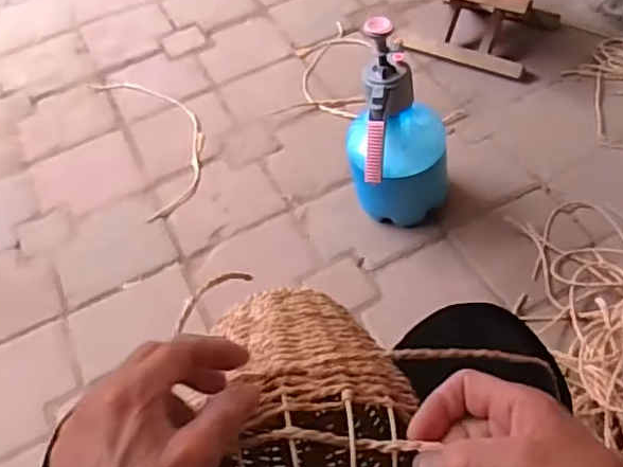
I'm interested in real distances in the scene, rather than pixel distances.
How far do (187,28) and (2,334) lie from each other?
2.833 feet

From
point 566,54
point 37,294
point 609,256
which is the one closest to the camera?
point 609,256

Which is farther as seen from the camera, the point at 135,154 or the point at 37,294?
the point at 135,154

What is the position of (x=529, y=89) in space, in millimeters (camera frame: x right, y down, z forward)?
(444, -295, 1307)

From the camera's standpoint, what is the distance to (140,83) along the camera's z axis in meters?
1.547

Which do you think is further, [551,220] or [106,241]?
[106,241]

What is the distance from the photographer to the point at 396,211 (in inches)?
43.66

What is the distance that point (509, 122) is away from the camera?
126.5cm

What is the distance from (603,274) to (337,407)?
77.6 centimetres

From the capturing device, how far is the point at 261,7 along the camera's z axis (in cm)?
164.3

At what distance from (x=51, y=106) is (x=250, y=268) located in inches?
27.89

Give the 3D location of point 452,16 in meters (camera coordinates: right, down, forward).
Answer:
(0.310, -0.477, 1.420)

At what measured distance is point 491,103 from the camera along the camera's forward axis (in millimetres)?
1302

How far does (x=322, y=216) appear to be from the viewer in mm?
1177

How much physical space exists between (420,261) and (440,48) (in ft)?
1.874

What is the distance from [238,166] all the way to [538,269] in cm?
60.8

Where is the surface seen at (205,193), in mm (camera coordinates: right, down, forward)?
(-197, -76, 1283)

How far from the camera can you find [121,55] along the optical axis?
1.623m

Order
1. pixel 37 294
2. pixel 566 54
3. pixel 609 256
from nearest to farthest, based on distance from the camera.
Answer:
pixel 609 256 < pixel 37 294 < pixel 566 54

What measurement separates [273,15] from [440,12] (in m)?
0.414

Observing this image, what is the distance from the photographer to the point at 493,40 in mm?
1377

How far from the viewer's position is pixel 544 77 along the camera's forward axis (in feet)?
4.377

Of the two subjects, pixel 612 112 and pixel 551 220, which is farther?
pixel 612 112
